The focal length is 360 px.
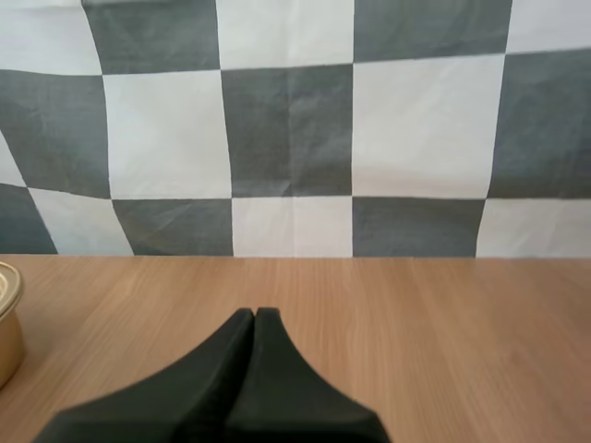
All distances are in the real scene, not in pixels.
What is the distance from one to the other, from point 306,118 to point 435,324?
27.0 centimetres

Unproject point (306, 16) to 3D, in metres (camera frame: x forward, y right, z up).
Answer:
(0.396, 0.009, 0.233)

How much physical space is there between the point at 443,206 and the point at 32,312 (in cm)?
48.2

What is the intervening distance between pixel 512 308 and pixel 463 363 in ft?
0.34

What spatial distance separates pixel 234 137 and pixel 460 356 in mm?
344

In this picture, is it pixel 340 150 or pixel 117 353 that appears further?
pixel 340 150

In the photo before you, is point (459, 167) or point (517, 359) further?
point (459, 167)

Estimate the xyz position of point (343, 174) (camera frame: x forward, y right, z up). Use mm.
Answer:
(444, 57, 63)

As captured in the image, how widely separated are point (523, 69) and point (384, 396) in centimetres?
35.4

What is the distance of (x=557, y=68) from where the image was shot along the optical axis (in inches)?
14.34

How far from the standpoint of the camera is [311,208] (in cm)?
46.3

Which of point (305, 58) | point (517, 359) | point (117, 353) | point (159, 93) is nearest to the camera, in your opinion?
point (517, 359)

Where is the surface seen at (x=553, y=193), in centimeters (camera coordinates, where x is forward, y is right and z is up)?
(40.7, 29.4, 3.7)

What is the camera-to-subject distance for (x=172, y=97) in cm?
43.9

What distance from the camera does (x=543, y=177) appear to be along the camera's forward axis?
0.40m

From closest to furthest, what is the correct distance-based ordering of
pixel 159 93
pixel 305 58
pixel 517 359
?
1. pixel 517 359
2. pixel 305 58
3. pixel 159 93

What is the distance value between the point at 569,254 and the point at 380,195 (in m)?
0.25

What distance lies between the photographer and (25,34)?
16.90 inches

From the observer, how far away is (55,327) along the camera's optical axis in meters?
0.36

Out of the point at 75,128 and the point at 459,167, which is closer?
the point at 459,167

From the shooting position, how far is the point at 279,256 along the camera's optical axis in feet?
1.56

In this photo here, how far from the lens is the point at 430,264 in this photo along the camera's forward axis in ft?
1.46

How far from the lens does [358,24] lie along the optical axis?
15.29 inches
